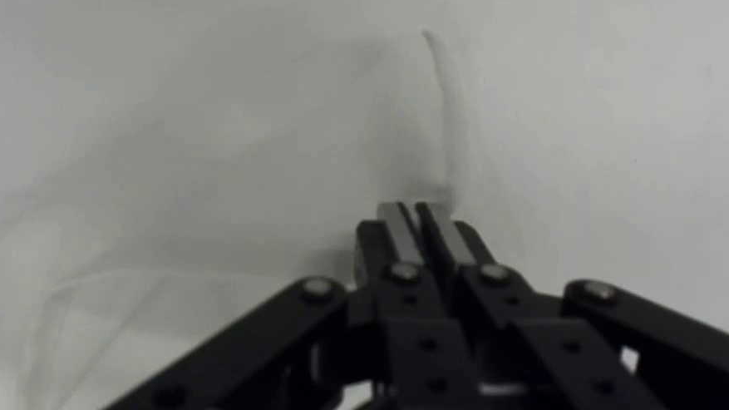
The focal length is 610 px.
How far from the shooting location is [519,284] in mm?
131

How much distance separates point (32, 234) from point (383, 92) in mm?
147

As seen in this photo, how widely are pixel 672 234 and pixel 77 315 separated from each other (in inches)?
12.28

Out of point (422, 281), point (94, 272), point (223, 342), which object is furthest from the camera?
point (94, 272)

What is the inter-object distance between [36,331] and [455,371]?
19.1 cm

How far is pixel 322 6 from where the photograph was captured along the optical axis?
230 mm

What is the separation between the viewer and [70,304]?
0.226 metres

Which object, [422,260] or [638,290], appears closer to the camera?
[422,260]

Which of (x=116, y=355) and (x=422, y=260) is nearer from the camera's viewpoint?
(x=422, y=260)

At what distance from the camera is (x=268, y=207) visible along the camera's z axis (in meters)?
0.248

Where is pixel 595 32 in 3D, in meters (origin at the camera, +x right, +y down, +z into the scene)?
(0.105, -0.079, 0.290)

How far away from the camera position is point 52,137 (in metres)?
0.204

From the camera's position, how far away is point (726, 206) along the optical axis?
0.372 m

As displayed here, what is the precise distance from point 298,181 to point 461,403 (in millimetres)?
171

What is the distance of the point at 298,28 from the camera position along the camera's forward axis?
0.751 ft

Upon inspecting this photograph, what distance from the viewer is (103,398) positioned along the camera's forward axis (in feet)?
0.806

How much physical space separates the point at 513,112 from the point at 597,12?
0.059 metres

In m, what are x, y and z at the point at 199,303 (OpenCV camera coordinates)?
(-0.068, 0.041, 0.249)

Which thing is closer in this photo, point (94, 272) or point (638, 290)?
point (94, 272)

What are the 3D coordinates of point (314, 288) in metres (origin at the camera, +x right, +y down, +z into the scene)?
(-0.010, 0.016, 0.118)

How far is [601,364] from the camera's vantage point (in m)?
0.100

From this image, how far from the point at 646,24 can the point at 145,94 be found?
23.4 centimetres

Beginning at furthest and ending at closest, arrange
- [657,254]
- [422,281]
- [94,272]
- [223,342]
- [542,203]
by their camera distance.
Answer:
[657,254] > [542,203] > [94,272] > [422,281] > [223,342]
